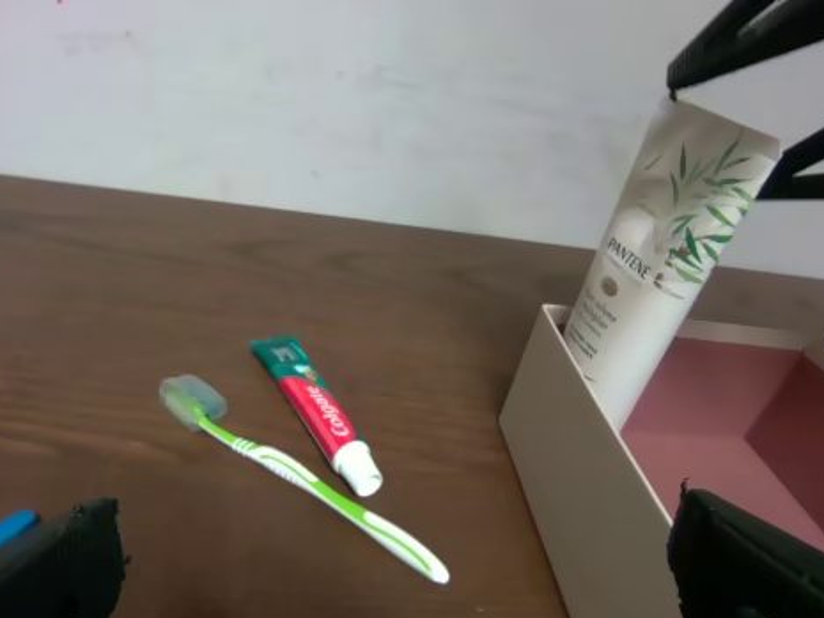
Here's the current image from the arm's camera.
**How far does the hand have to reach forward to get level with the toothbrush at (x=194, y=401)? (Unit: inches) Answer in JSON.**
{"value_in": 7.9}

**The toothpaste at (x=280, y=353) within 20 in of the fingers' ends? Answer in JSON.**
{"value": true}

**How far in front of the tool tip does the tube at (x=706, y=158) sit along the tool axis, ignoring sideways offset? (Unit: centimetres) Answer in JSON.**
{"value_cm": 17.1}

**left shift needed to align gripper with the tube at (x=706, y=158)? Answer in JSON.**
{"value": false}

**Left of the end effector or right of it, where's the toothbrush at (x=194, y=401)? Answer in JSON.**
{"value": "left"}

